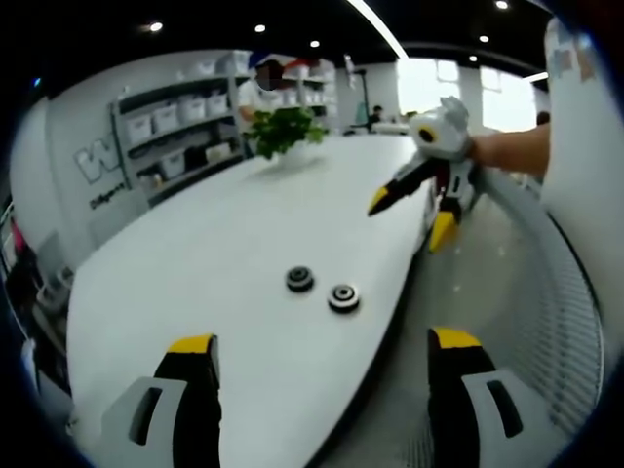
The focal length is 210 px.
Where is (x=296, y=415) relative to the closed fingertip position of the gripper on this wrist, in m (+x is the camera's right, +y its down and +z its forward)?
(-0.027, 0.124, 0.043)

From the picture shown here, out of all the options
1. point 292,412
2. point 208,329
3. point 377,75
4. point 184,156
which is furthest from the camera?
point 377,75

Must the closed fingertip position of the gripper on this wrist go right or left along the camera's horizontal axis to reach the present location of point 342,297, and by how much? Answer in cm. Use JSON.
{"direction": "right", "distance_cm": 2.8}

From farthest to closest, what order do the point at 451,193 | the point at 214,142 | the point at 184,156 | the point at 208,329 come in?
1. the point at 214,142
2. the point at 184,156
3. the point at 208,329
4. the point at 451,193

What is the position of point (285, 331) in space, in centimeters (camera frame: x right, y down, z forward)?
(-4.4, 12.0, 25.2)

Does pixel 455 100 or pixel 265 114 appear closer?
pixel 455 100

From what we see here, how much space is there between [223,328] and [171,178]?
2.294 m

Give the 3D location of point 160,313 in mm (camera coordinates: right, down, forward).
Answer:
(-296, 136, 287)

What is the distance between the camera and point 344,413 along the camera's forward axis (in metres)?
0.158

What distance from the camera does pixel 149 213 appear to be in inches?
32.78

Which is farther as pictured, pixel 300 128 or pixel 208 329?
pixel 300 128

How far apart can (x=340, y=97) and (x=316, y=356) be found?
5.085 meters

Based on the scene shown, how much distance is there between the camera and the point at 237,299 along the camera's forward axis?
0.307 m

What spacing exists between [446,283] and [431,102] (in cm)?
491.4

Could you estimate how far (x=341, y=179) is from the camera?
0.696 m

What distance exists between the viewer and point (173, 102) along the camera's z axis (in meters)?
1.608

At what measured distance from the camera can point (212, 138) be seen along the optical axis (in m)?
2.330

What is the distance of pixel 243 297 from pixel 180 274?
0.634 feet

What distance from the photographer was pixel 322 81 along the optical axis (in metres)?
3.116

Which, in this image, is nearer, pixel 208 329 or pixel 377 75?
pixel 208 329

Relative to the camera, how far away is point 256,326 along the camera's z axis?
262 mm

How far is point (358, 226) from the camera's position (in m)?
0.433

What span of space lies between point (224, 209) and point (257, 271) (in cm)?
37.6

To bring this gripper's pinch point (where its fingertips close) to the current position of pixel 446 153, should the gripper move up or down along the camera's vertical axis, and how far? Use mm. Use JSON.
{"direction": "up", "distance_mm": 169}

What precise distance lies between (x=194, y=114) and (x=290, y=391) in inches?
95.66

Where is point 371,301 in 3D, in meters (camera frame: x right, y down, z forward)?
(0.074, 0.085, 0.274)

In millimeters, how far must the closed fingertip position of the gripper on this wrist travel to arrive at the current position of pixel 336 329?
144
